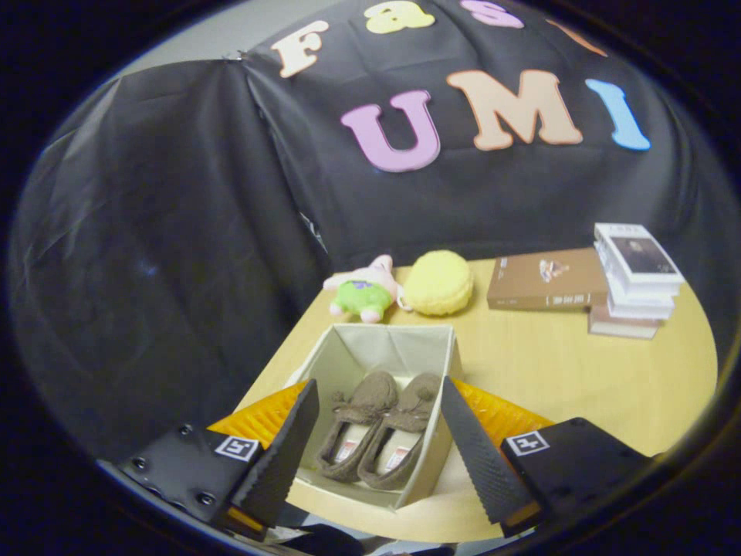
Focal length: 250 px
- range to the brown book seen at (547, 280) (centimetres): 46.5
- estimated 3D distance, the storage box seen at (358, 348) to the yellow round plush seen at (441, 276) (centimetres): 25.2
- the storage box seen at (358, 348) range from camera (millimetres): 410
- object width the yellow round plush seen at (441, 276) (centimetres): 15.0
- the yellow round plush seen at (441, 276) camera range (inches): 21.1
